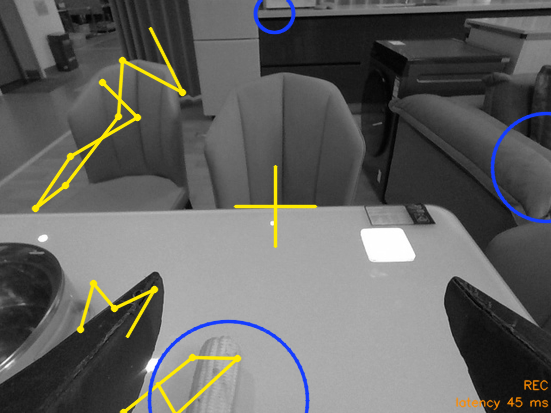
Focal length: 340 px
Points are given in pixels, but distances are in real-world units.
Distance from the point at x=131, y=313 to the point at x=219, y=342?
36.7 centimetres
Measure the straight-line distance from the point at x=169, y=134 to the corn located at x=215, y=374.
110.8 centimetres
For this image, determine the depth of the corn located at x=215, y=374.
38.2 centimetres
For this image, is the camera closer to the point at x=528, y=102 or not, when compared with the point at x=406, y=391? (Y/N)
N
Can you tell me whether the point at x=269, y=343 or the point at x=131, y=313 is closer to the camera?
the point at x=131, y=313
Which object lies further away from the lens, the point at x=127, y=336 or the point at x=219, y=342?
the point at x=219, y=342
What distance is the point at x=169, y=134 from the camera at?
132.1 centimetres
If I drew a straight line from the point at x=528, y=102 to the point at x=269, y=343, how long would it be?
150.9 centimetres
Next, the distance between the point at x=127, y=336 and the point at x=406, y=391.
44.7 centimetres
